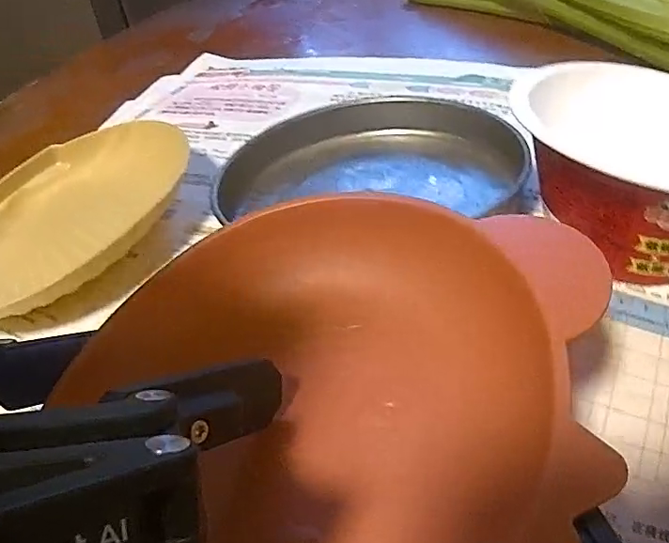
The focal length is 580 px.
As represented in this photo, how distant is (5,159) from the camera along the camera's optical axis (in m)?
0.41

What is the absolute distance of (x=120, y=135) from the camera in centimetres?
31.7

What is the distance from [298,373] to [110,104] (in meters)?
0.36

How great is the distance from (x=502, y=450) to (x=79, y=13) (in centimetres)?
104.7

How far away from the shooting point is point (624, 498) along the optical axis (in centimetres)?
13.4

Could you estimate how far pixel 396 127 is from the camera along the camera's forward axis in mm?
300

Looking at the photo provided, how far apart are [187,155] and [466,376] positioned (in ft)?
0.59

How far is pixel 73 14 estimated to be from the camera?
894 mm

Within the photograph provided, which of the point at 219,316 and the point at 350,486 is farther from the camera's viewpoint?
the point at 219,316

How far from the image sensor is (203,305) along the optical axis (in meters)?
0.18

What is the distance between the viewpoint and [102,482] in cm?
6.9

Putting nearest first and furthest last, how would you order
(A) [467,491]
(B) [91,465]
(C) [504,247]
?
(B) [91,465], (A) [467,491], (C) [504,247]

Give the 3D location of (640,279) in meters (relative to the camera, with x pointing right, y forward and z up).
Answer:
(0.111, 0.189, -0.001)

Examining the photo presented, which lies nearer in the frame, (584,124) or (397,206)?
(397,206)

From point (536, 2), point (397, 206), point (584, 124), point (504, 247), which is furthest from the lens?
point (536, 2)

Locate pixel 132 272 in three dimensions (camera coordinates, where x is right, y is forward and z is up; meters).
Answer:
(-0.090, 0.248, 0.001)

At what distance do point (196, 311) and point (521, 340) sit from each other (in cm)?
9.7

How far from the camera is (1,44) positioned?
3.194ft

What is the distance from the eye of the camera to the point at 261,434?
153mm

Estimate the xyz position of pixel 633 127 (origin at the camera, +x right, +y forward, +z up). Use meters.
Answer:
(0.127, 0.221, 0.066)

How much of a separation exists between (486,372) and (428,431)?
0.068 ft

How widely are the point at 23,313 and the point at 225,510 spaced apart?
0.14 meters

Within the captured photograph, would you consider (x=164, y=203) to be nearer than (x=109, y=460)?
No
